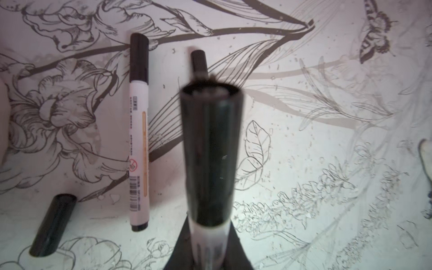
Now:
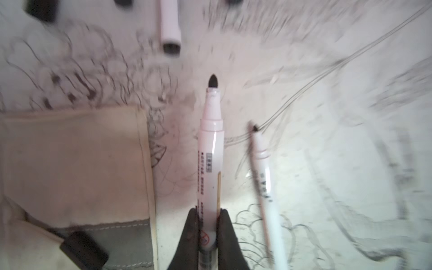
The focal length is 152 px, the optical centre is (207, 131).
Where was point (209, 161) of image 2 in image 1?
moved
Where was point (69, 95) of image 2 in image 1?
out of view
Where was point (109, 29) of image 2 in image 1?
[119, 240]
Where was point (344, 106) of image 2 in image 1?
out of view
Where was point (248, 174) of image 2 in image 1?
out of view
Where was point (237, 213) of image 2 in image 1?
out of view
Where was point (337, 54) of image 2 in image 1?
[305, 238]
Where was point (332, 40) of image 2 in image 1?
[302, 229]
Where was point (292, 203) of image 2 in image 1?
out of view
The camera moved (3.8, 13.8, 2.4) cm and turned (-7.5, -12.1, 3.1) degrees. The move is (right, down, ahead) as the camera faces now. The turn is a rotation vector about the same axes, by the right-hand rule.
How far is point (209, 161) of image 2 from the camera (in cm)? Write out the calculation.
In image 1: it moved, so can't triangulate
Depth: about 7.6 cm
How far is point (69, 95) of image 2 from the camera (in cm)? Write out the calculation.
In image 1: out of view, so can't triangulate
Depth: about 11.9 cm
